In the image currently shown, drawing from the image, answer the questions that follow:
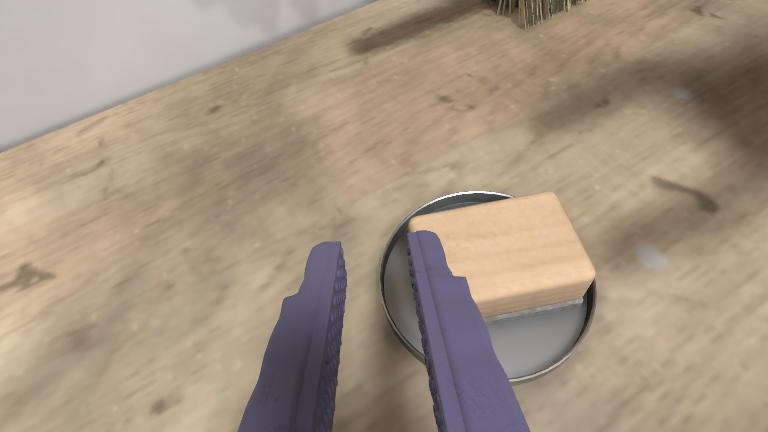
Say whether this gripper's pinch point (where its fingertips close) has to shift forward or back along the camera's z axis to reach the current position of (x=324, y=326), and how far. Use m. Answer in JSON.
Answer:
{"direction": "back", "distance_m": 0.054}

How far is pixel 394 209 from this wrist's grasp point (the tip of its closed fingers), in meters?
0.10

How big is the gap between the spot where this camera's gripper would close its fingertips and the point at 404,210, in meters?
0.10

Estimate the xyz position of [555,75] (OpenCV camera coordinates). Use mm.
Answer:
(123, -101, 324)

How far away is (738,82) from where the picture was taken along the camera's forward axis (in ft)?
1.00

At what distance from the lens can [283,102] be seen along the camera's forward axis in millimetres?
331

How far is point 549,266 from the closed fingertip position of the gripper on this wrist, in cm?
7.9

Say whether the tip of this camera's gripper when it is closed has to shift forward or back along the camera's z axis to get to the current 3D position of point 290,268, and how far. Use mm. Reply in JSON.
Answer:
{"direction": "forward", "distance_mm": 81}

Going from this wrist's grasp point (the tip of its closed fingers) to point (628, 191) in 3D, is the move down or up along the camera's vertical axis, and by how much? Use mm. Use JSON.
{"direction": "up", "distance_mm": 29}

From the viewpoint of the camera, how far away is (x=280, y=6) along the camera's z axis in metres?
0.36

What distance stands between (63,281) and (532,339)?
0.26 metres

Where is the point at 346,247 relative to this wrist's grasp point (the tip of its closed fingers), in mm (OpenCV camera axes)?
(-18, 2, 86)

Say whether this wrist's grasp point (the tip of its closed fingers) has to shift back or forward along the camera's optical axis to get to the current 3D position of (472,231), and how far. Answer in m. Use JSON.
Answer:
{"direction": "forward", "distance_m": 0.041}

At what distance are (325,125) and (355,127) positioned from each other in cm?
2.1

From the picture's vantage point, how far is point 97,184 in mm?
297

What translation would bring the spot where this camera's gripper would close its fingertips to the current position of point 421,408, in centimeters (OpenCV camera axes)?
(2.0, 7.1, 3.4)

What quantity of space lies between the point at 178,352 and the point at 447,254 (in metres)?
0.14

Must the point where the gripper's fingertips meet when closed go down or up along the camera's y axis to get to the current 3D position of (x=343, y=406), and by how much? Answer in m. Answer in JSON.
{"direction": "down", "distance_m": 0.071}

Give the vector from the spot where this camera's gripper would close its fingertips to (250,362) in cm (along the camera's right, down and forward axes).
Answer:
(-6.2, 5.6, 5.2)

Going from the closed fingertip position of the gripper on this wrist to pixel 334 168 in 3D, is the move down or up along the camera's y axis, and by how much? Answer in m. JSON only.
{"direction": "up", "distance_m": 0.045}
